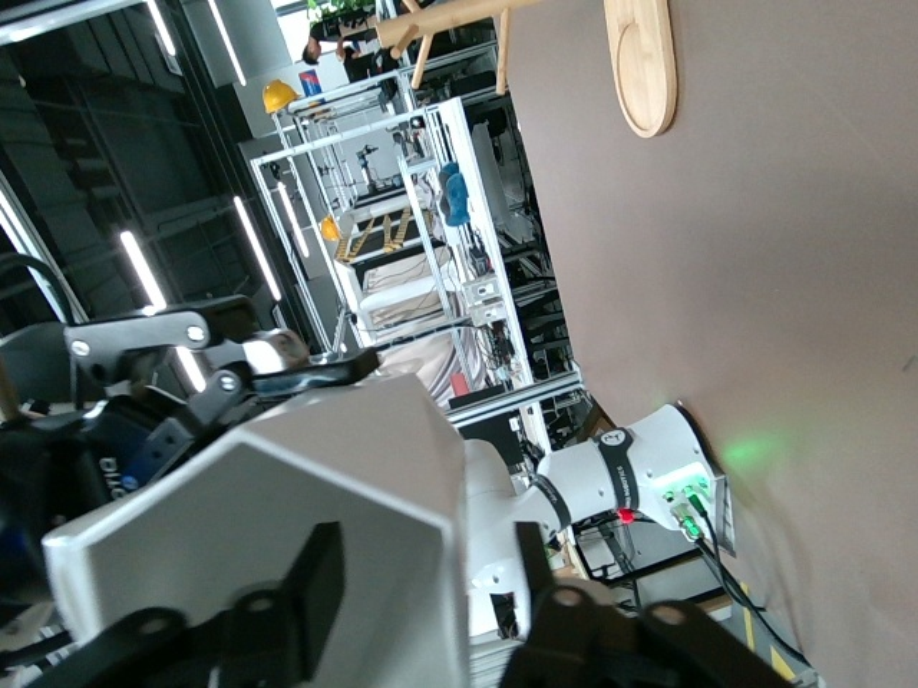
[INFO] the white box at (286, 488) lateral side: Left
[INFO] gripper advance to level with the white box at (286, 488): 1.2 cm
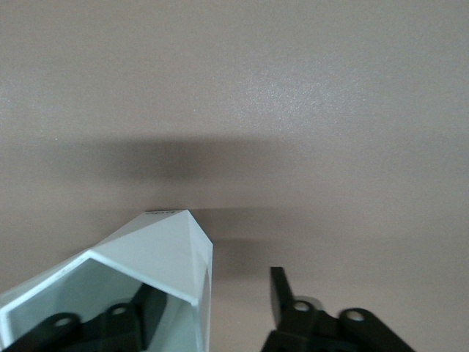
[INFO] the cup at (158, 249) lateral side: Left
